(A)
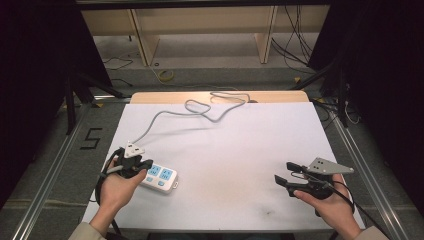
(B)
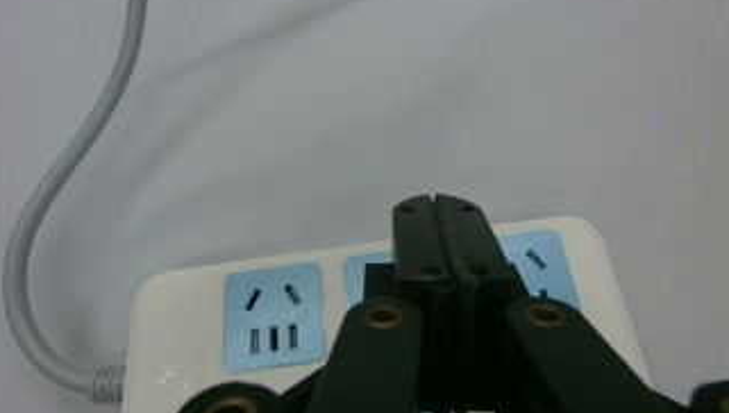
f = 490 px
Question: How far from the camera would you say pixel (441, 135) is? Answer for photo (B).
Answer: Approx. 233 millimetres.

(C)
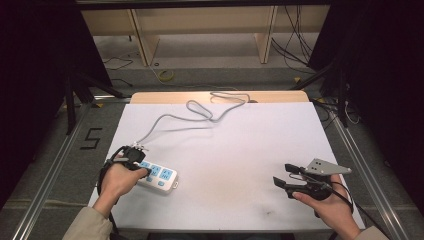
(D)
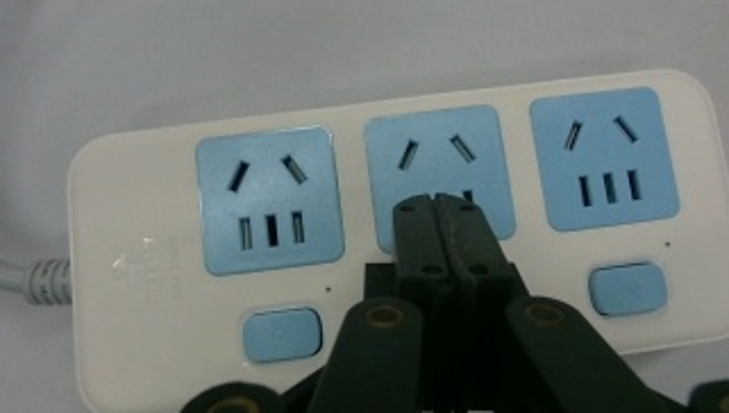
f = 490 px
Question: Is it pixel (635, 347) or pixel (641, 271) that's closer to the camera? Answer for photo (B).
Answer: Pixel (635, 347).

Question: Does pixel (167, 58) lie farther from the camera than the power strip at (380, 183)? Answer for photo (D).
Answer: Yes.

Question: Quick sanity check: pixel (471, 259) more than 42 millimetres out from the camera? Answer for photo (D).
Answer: Yes.

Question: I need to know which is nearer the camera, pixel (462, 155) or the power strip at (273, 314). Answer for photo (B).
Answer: The power strip at (273, 314).

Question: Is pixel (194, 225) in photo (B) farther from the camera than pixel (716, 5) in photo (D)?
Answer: Yes.

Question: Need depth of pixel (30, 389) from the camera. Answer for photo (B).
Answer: Approx. 200 millimetres.

